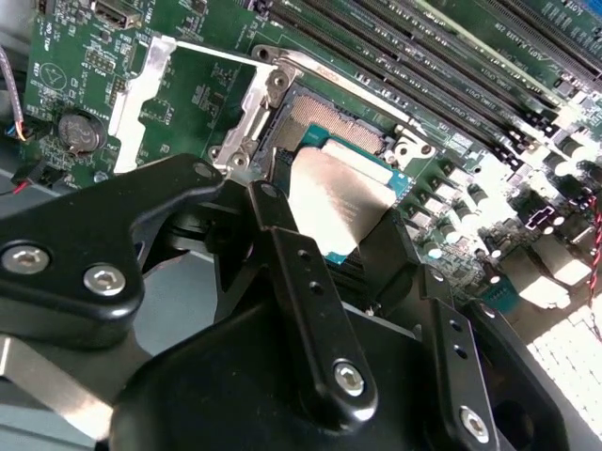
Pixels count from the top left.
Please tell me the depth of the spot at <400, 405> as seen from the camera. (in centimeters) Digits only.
7.3
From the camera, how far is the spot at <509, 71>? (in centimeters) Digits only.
16.2
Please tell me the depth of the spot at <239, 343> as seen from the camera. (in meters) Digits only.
0.068
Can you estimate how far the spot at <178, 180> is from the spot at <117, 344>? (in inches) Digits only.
1.8
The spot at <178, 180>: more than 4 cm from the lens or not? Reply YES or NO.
YES
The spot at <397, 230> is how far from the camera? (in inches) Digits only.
5.6
